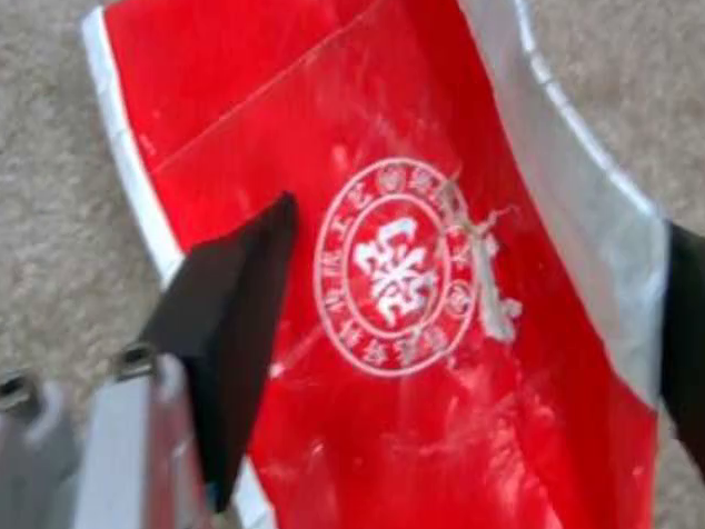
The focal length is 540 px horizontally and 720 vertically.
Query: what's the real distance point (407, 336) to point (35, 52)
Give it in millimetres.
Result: 114 millimetres
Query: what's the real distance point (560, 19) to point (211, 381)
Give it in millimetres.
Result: 142 millimetres
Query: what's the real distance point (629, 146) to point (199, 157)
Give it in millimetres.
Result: 123 millimetres
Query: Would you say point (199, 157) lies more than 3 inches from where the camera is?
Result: yes
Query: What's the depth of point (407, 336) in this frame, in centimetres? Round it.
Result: 13 centimetres
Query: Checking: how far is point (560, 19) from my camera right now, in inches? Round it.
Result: 7 inches
